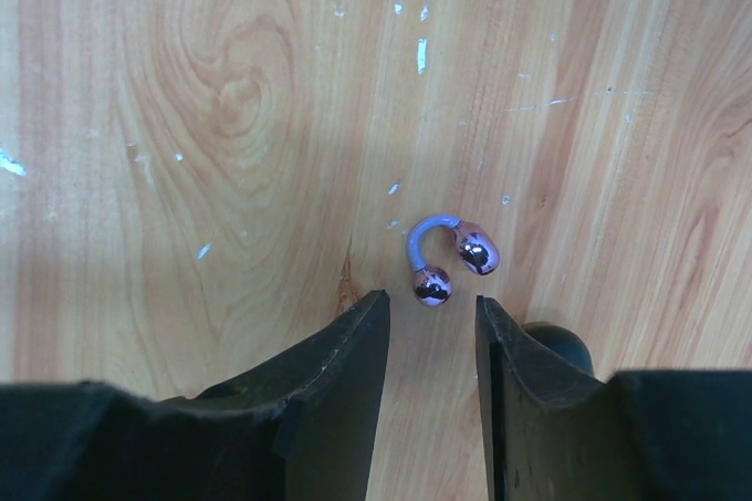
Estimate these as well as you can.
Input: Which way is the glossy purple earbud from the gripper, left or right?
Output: right
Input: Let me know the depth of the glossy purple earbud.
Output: about 0.146 m
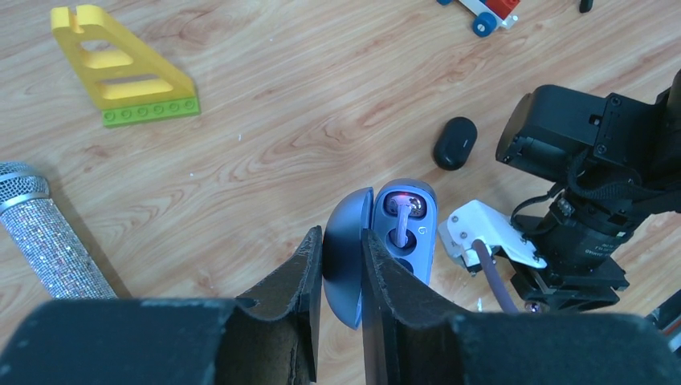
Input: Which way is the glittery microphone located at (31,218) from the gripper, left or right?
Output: left
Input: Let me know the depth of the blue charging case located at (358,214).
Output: about 0.129 m
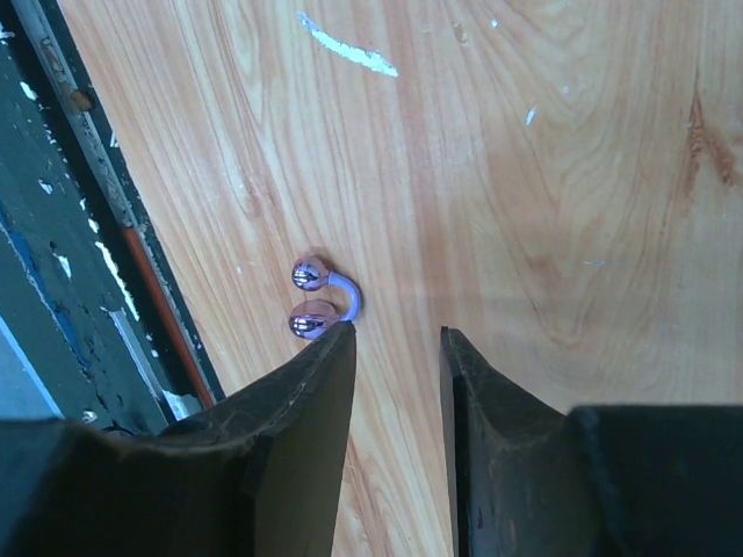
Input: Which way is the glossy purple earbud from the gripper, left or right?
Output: left
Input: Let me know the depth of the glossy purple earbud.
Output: about 0.184 m
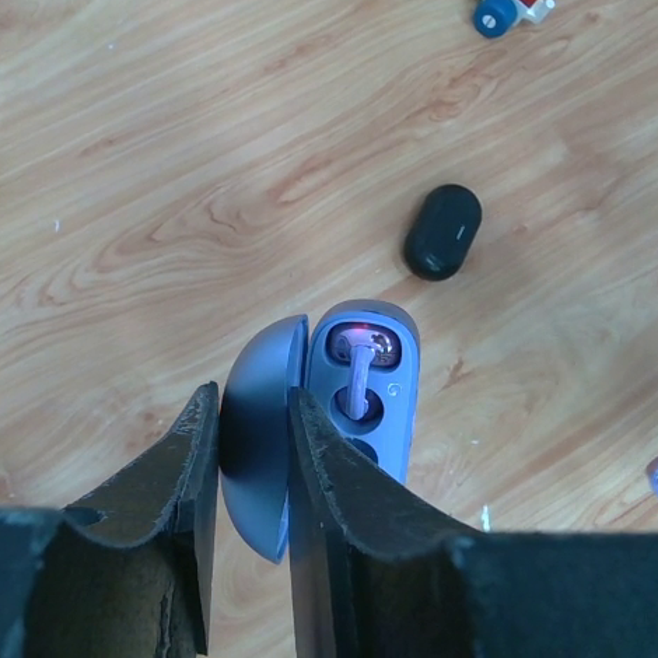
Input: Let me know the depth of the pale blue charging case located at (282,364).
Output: about 0.135 m
